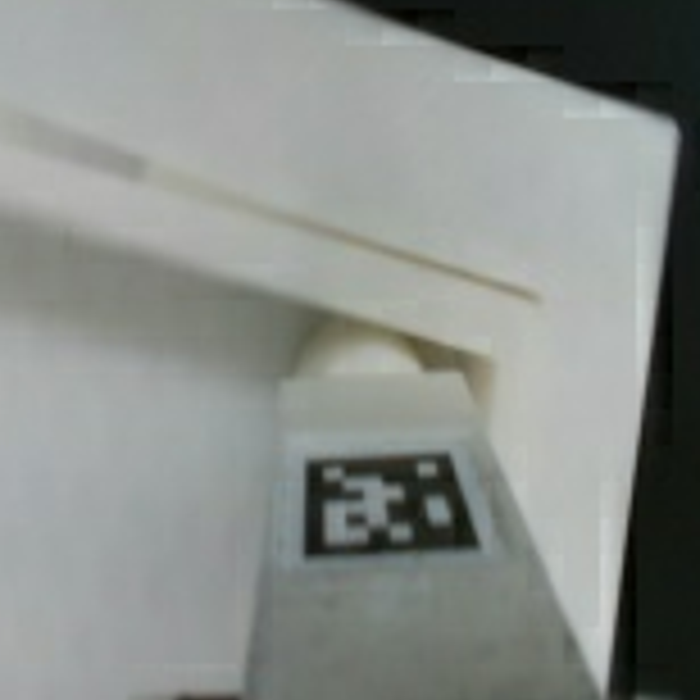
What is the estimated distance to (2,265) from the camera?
14.3 cm

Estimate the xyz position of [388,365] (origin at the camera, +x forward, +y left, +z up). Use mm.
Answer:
(126, -7, -2)

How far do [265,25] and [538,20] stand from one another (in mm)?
61

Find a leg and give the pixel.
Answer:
(393,547)

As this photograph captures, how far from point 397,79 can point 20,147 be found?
0.061m

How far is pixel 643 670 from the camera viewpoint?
0.162 metres

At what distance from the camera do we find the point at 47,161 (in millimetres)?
115

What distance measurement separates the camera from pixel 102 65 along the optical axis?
0.375 ft

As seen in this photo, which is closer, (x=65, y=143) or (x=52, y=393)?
(x=65, y=143)

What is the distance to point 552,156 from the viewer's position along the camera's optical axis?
121mm

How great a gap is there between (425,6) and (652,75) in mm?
48

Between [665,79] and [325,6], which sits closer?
[325,6]

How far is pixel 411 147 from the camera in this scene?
0.390 ft

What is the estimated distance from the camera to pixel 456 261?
0.121m

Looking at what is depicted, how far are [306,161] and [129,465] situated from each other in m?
0.058

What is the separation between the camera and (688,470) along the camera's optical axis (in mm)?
158

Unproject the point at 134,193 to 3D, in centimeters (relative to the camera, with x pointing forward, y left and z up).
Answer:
(11.7, 3.5, 1.4)
